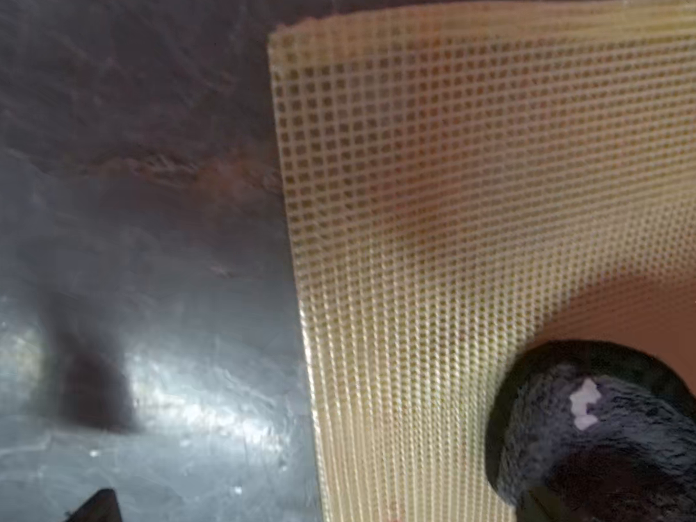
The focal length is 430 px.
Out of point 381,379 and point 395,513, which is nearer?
point 381,379

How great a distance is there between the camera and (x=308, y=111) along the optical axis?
0.311 feet

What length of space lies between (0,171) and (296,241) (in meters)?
0.061

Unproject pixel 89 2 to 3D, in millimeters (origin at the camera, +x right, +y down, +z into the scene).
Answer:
(-47, -44, 75)

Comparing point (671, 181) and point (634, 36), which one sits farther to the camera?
point (671, 181)

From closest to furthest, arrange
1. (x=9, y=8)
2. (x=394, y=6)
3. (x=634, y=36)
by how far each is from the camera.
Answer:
1. (x=9, y=8)
2. (x=394, y=6)
3. (x=634, y=36)

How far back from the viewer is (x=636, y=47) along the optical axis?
4.78 inches

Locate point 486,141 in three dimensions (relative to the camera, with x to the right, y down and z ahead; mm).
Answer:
(35, -29, 114)

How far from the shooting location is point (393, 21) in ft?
0.314

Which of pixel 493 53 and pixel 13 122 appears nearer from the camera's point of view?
pixel 13 122

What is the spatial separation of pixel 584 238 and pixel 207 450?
0.125 m

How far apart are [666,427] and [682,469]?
0.039 ft

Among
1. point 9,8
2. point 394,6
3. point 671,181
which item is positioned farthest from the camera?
point 671,181

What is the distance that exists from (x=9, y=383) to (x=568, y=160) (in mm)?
150

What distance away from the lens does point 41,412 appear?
3.73 inches

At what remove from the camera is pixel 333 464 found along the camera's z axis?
13.1 cm

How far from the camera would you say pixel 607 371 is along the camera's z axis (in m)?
0.137

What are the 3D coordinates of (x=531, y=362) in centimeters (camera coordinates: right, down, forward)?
(5.8, 3.1, 14.2)

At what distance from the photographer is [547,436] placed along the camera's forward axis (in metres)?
0.140

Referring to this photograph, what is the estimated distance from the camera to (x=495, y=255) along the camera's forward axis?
0.128m

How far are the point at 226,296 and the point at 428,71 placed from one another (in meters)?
0.069

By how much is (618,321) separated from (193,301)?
0.465 ft

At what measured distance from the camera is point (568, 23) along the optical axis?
0.111 metres
